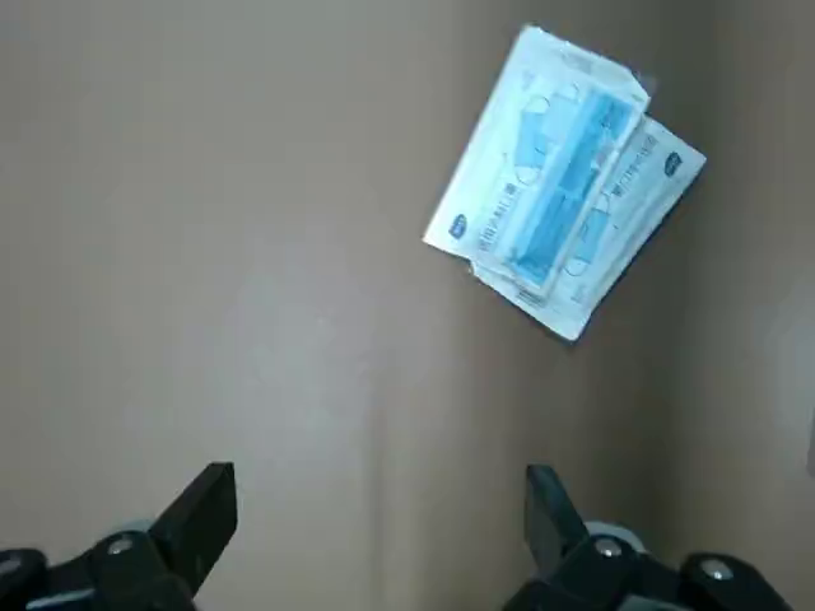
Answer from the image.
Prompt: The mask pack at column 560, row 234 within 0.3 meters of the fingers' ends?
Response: No

